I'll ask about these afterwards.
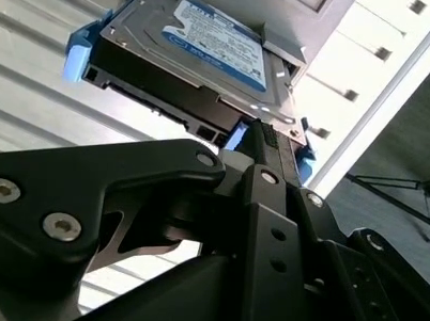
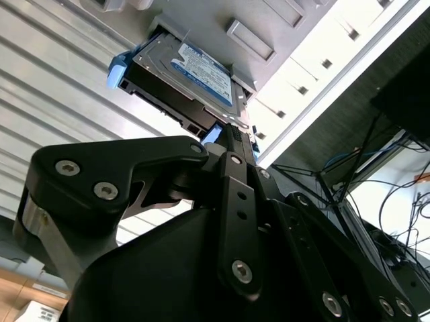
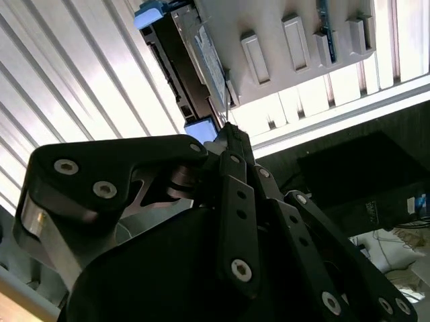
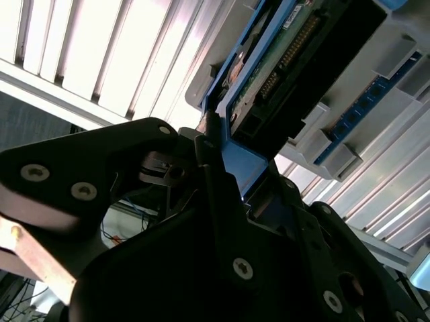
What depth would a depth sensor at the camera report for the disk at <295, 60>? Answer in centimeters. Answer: ~11 cm.
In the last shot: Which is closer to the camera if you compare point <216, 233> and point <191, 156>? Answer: Point <216, 233>.
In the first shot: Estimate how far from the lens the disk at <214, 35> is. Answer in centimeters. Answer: ~25 cm.
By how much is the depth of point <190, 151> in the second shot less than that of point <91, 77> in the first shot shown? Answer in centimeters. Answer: 7 cm.
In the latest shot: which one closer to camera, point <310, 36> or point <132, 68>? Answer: Point <310, 36>.
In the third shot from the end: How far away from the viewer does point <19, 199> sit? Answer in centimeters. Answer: ~43 cm.
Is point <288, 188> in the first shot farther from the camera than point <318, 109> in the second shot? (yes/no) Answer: No.
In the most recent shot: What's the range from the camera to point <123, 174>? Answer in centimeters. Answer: ~9 cm.
